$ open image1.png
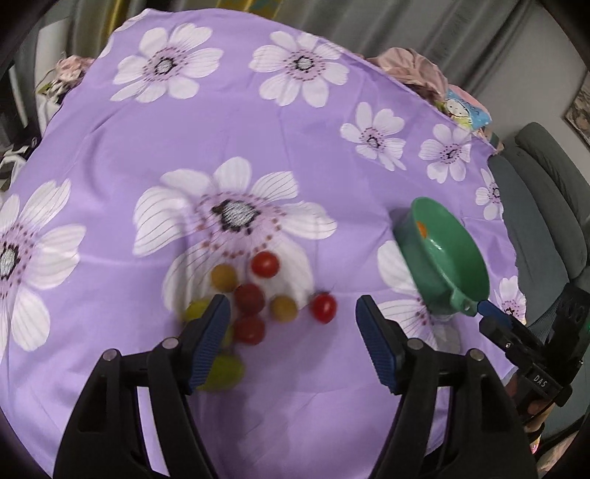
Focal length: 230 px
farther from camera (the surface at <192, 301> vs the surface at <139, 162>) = surface at <139, 162>
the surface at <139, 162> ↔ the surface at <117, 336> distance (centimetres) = 21.9
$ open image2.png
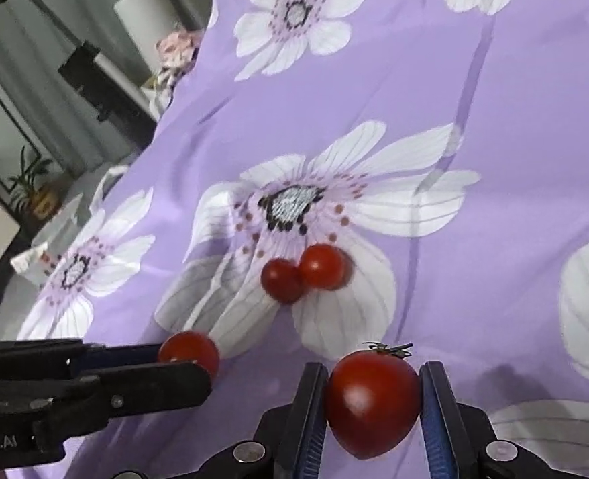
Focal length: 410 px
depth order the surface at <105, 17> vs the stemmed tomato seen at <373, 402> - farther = surface at <105, 17>
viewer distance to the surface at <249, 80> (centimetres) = 58.1
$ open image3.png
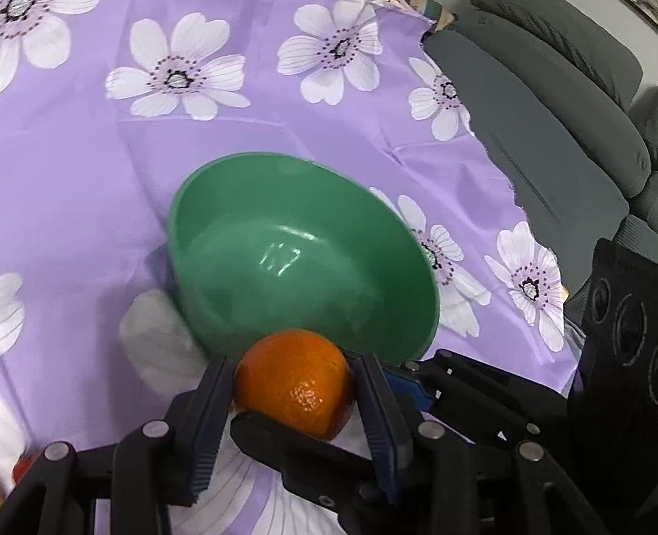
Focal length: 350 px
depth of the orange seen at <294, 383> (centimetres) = 10.2
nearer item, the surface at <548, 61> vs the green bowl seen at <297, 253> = green bowl seen at <297, 253>
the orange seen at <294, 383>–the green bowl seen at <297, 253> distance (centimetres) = 22.9
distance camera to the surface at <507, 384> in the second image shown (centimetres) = 15.8
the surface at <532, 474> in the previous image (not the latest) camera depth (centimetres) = 5.8
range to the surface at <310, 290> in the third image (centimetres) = 30.7
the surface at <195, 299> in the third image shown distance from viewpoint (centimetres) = 16.7
